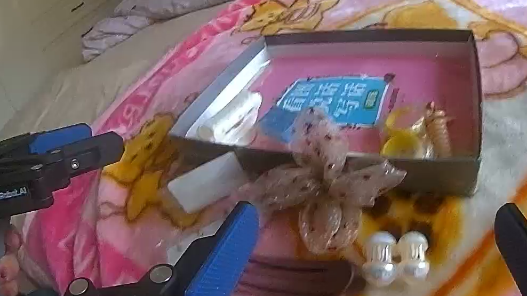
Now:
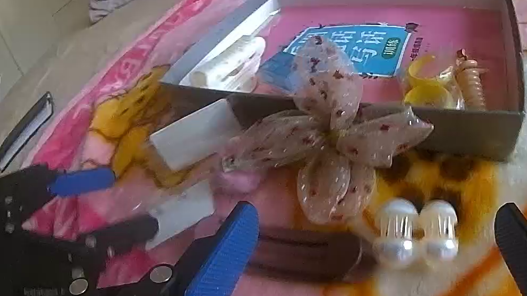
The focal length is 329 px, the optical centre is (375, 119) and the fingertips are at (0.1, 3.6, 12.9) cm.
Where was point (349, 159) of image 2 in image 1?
[340, 202]
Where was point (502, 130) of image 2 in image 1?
[463, 173]
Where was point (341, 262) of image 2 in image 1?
[337, 283]
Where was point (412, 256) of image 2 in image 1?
[393, 276]
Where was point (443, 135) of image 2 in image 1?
[415, 178]
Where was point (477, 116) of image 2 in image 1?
[441, 163]
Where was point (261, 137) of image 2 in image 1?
[267, 186]
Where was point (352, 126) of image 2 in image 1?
[341, 176]
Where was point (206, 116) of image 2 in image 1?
[215, 166]
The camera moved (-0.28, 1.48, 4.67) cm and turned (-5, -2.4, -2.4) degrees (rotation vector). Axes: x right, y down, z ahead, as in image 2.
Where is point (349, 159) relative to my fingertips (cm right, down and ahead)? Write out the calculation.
In image 1: (340, 202)
Lens distortion: too large to triangulate
Depth ≈ 18.5 cm
Right of the camera = (x - centre x) × depth / focal length = (349 - 375) × 18.5 / 329 = -1.5 cm
Down from the camera = (y - centre y) × depth / focal length = (159 - 119) × 18.5 / 329 = 2.2 cm
From the fingertips = (right, down, depth) - fingertips = (-1.5, 2.2, 18.5) - (0.1, 3.6, 12.9) = (-1.6, -1.4, 5.6) cm
Would the fingertips close on that exact spot? no
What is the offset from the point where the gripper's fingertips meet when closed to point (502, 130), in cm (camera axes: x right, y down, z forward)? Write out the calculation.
In image 1: (463, 173)
Lens distortion: too large to triangulate
Depth ≈ 18.4 cm
Right of the camera ≈ 7.5 cm
Down from the camera ≈ 0.6 cm
From the fingertips = (right, down, depth) - fingertips = (7.5, 0.6, 18.4) - (0.1, 3.6, 12.9) = (7.4, -3.0, 5.5) cm
Would the fingertips close on that exact spot? no
